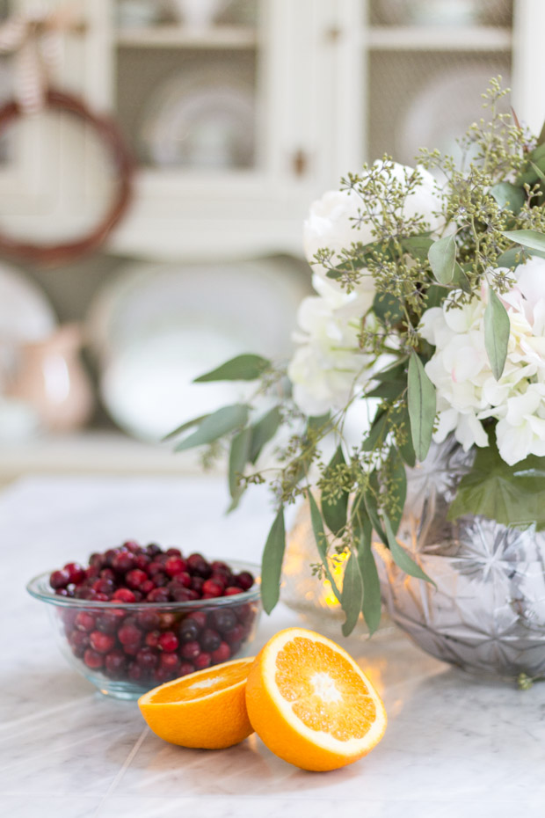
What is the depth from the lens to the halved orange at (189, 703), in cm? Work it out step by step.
Edges: (138, 704), (252, 667)
Physical size across the view ≈ 7.1 cm
Size in the image = √((252 − 138)² + (704 − 667)²) = 120 px
Focal length ≈ 1860 px
Distance from the camera = focal length × physical size ÷ size in the image = 1860 × 7.1 ÷ 120 = 110.0 cm
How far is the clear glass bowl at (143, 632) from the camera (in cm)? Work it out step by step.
Edges: (26, 589), (257, 578)
Physical size across the view ≈ 14.6 cm
Size in the image = √((257 − 26)² + (589 − 578)²) = 231 px
Distance from the camera = focal length × physical size ÷ size in the image = 1860 × 14.6 ÷ 231 = 117.6 cm
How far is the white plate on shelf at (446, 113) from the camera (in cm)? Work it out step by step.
Edges: (486, 63), (404, 162)
Physical size across the view ≈ 22.8 cm
Size in the image = √((486 − 404)² + (162 − 63)²) = 129 px
Distance from the camera = focal length × physical size ÷ size in the image = 1860 × 22.8 ÷ 129 = 328.7 cm
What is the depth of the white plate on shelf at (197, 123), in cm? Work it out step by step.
Edges: (142, 119), (255, 119)
Physical size across the view ≈ 20.1 cm
Size in the image = 255 − 142 = 113 px
Distance from the camera = focal length × physical size ÷ size in the image = 1860 × 20.1 ÷ 113 = 330.8 cm
